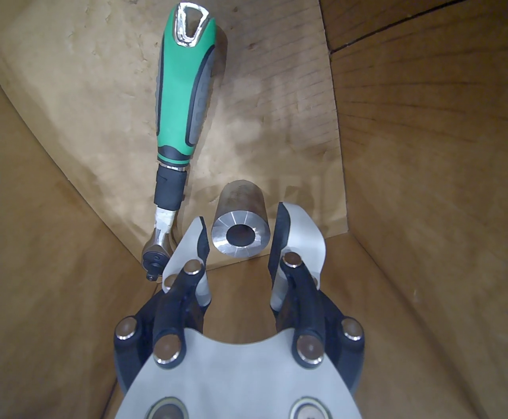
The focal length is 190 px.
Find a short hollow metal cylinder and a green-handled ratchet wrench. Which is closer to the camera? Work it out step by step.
Short hollow metal cylinder: at (240, 233), depth ~ 13.0 cm
Green-handled ratchet wrench: at (181, 99), depth ~ 10.8 cm
Compare the depths: 10.8 < 13.0
Closer to the camera: green-handled ratchet wrench
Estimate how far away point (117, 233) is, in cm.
18.6
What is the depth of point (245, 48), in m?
0.113
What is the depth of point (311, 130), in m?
0.138
